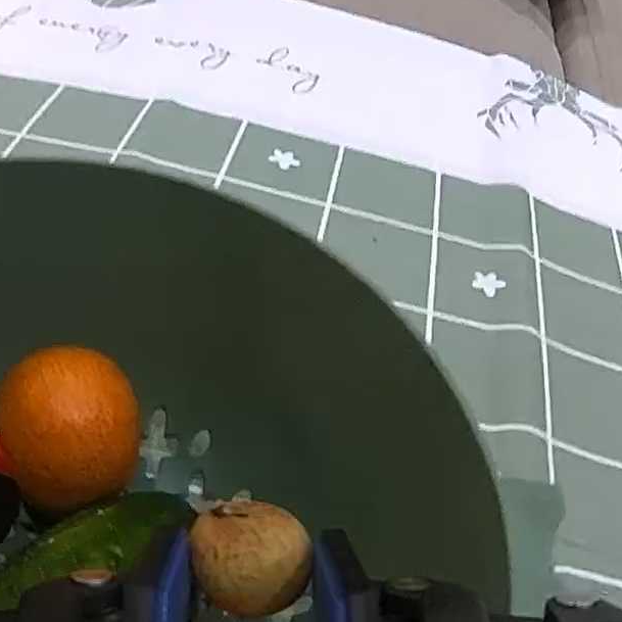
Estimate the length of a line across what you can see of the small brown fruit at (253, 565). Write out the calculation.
True size ≈ 2.7 cm
Edges: (241, 492), (263, 617)
Size in the image = √((263 − 241)² + (617 − 492)²) = 127 px
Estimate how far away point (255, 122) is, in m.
0.353
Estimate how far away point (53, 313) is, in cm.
20.7
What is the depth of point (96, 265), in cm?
20.0
